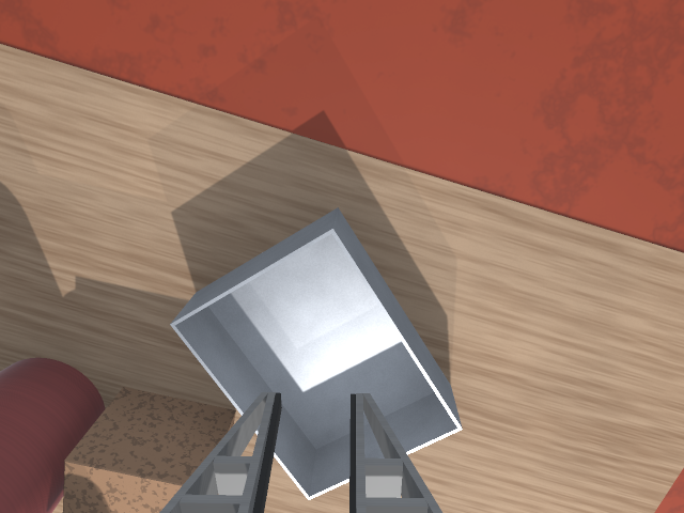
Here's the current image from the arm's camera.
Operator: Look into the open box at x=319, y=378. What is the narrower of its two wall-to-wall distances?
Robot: Approx. 8.2 cm
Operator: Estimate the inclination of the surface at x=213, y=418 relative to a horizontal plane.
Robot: Approx. 90°
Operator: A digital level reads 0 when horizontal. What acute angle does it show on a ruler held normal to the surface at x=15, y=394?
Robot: Approx. 3°
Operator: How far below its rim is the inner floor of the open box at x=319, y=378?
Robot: Approx. 3.5 cm
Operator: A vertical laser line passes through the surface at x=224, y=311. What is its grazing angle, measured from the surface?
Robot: Approx. 90°
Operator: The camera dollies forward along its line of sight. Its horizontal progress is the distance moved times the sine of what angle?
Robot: Approx. 19°
